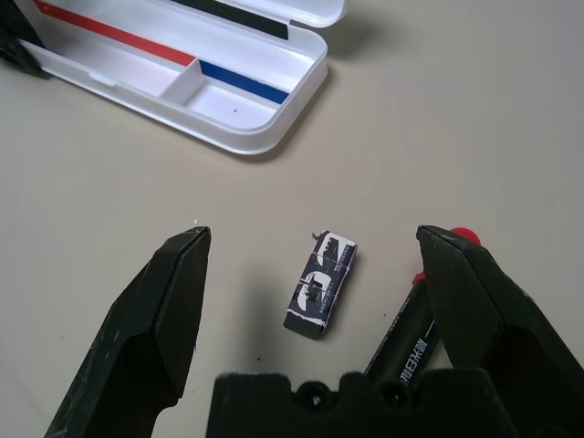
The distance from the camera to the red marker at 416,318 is 138 millimeters.
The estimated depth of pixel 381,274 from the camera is 160 millimeters.
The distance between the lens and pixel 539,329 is 72 millimeters.
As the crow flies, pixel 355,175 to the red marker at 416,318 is 77 millimeters.
